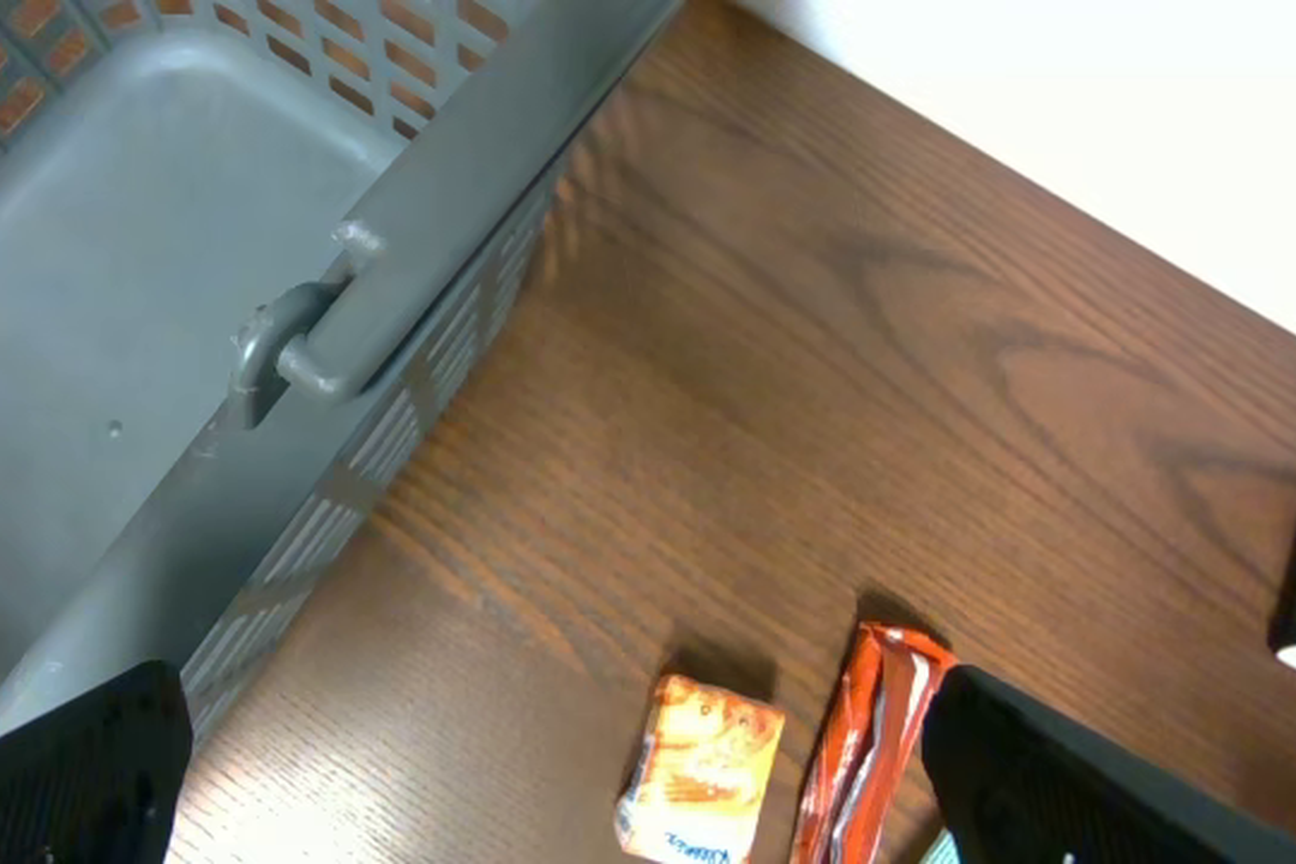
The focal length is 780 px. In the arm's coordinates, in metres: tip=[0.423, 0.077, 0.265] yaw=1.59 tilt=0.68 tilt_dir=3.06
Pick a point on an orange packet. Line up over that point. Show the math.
Orange packet: pixel (692, 802)
Going straight down, the gripper lands at: (496, 635)
Gap right in the image ≈ 0.083 m
Gap up in the image ≈ -0.066 m
Image right, in the arm's axes = (cos(yaw), sin(yaw)) = (cos(1.59), sin(1.59)) = (-0.019, 1.000)
Image up, in the arm's axes = (-sin(yaw), cos(yaw)) = (-1.000, -0.019)
Move = gap right × image right + gap up × image up = 0.083 × (-0.019, 1.000) + (-0.066) × (-1.000, -0.019) = (0.064, 0.084) m
Target = tip + move = (0.423, 0.077) + (0.064, 0.084) = (0.487, 0.161) m
Length of the move = √(0.064² + 0.084²) = 0.106 m
Already lined up (within 0.02 m)? 0.106 ≥ 0.02, so no
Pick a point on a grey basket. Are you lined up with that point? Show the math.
Grey basket: pixel (90, 176)
Going straight down, the gripper lands at: (496, 635)
Gap right in the image ≈ -0.185 m
Gap up in the image ≈ 0.195 m
Image right, in the arm's axes = (cos(yaw), sin(yaw)) = (cos(1.59), sin(1.59)) = (-0.019, 1.000)
Image up, in the arm's axes = (-sin(yaw), cos(yaw)) = (-1.000, -0.019)
Move = gap right × image right + gap up × image up = -0.185 × (-0.019, 1.000) + 0.195 × (-1.000, -0.019) = (-0.191, -0.189) m
Target = tip + move = (0.423, 0.077) + (-0.191, -0.189) = (0.232, -0.112) m
Length of the move = √((-0.191)² + (-0.189)²) = 0.269 m
Lined up (within 0.02 m)? 0.269 ≥ 0.02, so no
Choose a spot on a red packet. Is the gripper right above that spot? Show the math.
Red packet: pixel (898, 663)
Going straight down, the gripper lands at: (496, 635)
Gap right in the image ≈ 0.180 m
Gap up in the image ≈ -0.009 m
Image right, in the arm's axes = (cos(yaw), sin(yaw)) = (cos(1.59), sin(1.59)) = (-0.019, 1.000)
Image up, in the arm's axes = (-sin(yaw), cos(yaw)) = (-1.000, -0.019)
Move = gap right × image right + gap up × image up = 0.180 × (-0.019, 1.000) + (-0.009) × (-1.000, -0.019) = (0.006, 0.180) m
Target = tip + move = (0.423, 0.077) + (0.006, 0.180) = (0.429, 0.257) m
Length of the move = √(0.006² + 0.180²) = 0.180 m
Lined up (within 0.02 m)? 0.180 ≥ 0.02, so no
